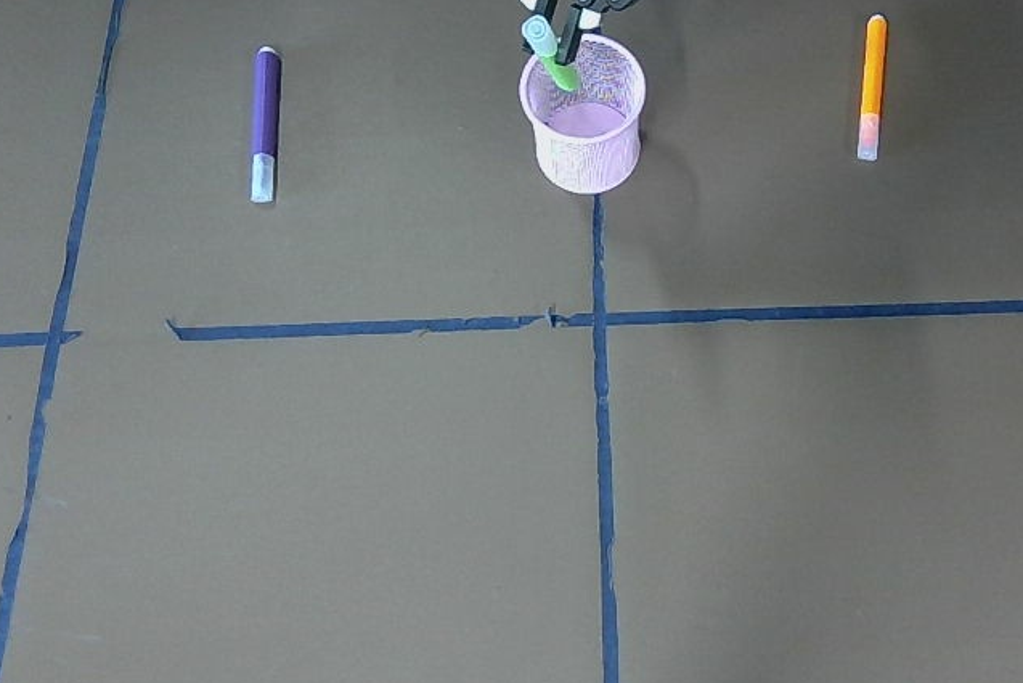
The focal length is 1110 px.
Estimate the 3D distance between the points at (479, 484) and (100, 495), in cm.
26.0
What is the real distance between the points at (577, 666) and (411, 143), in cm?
41.0
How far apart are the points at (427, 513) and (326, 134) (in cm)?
31.2
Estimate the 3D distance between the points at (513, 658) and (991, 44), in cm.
61.7
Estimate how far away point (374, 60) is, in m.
0.917
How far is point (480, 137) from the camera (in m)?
0.890
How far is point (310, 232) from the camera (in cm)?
85.2
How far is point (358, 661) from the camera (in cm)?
73.1
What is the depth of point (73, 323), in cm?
81.5
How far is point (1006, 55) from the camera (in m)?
0.949
